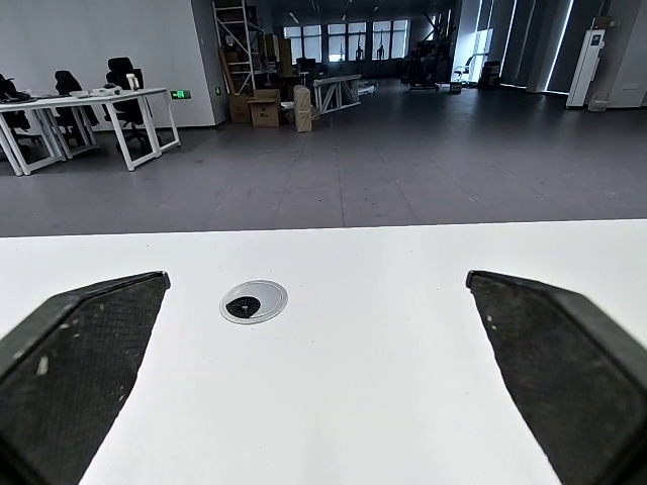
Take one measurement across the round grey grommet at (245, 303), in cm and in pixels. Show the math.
Actual size ≈ 5.9 cm
Opposite edges: (220, 309), (286, 295)
Size in the image = √((286 - 220)² + (309 - 295)²) = 67 px
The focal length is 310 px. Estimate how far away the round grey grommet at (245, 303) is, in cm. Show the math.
Distance = focal length × actual size / size in the image = 310 × 5.9 / 67 = 27.3 cm
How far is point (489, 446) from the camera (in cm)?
16.8
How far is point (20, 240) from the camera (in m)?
0.403
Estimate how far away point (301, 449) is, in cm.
17.0
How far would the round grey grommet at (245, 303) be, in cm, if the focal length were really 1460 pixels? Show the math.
Distance = focal length × actual size / size in the image = 1460 × 5.9 / 67 = 128.6 cm
